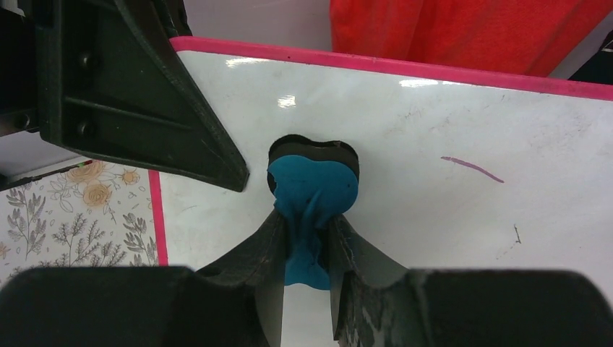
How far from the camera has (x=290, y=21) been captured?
38.8 cm

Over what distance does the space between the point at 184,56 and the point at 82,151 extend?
0.059 metres

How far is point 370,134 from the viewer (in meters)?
0.142

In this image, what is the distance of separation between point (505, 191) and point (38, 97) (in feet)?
0.678

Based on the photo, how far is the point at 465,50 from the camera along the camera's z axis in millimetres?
243

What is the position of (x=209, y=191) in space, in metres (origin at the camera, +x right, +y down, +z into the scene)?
(-0.050, 0.007, 0.159)

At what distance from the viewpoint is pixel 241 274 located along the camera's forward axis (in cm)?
7.2

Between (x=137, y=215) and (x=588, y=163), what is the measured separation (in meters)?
0.376

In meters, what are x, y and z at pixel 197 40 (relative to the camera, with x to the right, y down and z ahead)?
(-0.047, -0.058, 0.131)

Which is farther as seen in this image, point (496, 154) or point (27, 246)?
point (27, 246)

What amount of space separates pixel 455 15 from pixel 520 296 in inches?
9.77

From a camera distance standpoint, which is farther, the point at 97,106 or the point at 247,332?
the point at 97,106

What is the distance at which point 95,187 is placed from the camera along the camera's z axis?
1.148ft

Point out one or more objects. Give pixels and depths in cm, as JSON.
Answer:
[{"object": "blue eraser", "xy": [314, 184], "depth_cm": 11.8}, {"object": "purple stroke", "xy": [474, 167], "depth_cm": 14.4}]

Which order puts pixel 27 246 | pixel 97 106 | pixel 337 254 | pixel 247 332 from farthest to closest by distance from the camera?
pixel 27 246, pixel 97 106, pixel 337 254, pixel 247 332

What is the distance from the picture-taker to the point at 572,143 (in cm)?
13.7

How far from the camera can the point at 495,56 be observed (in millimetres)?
243

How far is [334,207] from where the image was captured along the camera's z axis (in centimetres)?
12.1
